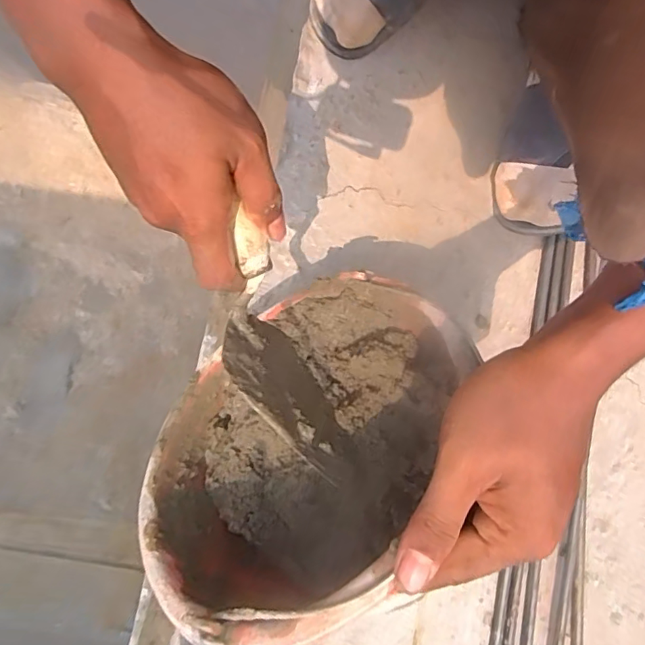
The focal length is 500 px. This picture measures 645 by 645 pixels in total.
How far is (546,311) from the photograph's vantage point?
482mm

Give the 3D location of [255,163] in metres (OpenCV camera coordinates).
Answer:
(-0.038, -0.092, 0.288)

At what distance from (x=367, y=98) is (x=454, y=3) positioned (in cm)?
15.6

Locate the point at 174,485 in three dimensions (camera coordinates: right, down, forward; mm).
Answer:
(-102, 113, 394)

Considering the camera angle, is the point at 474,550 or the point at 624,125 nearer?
the point at 624,125

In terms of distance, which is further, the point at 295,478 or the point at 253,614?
the point at 295,478

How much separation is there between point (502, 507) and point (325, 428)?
0.488 feet

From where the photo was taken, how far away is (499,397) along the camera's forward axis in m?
0.235

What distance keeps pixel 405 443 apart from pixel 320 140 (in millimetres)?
336

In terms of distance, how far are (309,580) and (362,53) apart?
51.7 cm

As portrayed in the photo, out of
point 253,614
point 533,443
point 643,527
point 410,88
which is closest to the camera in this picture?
point 533,443

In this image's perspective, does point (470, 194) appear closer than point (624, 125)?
No

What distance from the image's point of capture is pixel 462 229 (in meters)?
0.514

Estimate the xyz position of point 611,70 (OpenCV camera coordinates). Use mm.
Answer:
(87, -76, 132)

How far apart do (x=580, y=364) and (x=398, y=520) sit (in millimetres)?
203

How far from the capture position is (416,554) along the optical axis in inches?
9.71

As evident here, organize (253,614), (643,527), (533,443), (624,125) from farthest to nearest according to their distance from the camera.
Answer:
1. (643,527)
2. (253,614)
3. (533,443)
4. (624,125)

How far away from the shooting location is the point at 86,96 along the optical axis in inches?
10.40

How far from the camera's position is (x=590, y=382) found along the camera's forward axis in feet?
0.780

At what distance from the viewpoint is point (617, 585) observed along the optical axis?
0.466 m

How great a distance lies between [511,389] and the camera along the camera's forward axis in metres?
0.235

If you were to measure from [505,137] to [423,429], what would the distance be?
0.314m

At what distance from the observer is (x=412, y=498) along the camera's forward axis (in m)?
0.390
